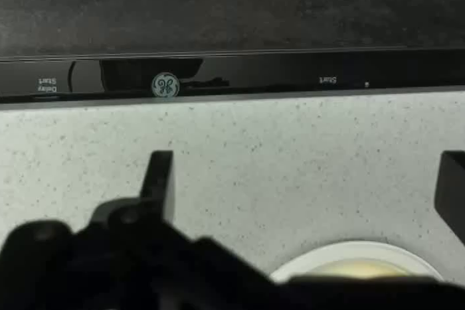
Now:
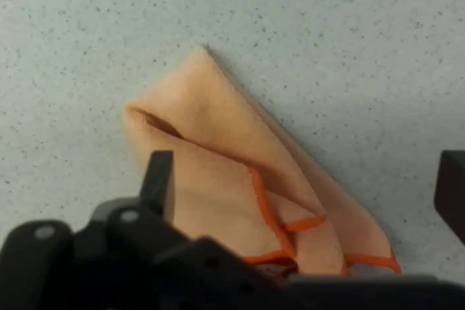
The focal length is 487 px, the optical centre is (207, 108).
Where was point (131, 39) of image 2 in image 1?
out of view
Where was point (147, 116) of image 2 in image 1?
out of view
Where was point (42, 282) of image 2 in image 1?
on the gripper
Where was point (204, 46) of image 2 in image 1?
out of view
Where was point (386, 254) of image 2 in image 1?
out of view
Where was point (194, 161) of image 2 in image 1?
out of view
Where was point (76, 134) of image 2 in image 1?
out of view
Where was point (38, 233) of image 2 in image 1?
on the gripper
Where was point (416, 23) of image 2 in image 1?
out of view
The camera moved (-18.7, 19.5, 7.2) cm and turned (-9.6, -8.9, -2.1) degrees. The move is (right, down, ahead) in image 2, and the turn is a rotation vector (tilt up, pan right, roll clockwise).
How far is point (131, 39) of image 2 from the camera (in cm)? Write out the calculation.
Same point in image 1: out of view, so can't triangulate
Depth by eye ≈ 30.2 cm
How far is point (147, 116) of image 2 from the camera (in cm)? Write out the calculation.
Same point in image 1: out of view, so can't triangulate
Depth by eye ≈ 29.5 cm
